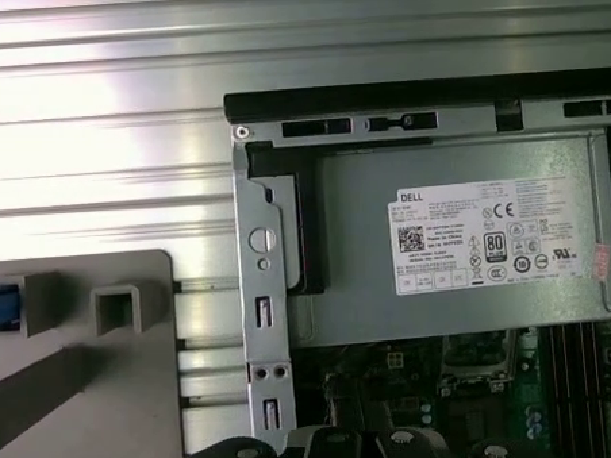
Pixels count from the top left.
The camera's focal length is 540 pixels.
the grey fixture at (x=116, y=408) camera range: 36.8 centimetres
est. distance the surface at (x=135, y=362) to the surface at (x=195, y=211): 10.9 centimetres
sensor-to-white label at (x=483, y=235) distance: 21.5 centimetres
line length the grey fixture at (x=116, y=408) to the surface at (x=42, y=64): 24.3 centimetres
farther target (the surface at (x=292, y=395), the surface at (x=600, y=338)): the surface at (x=600, y=338)
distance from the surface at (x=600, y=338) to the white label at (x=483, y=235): 20.0 centimetres
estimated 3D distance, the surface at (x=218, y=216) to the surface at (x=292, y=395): 19.4 centimetres
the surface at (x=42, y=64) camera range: 37.2 centimetres
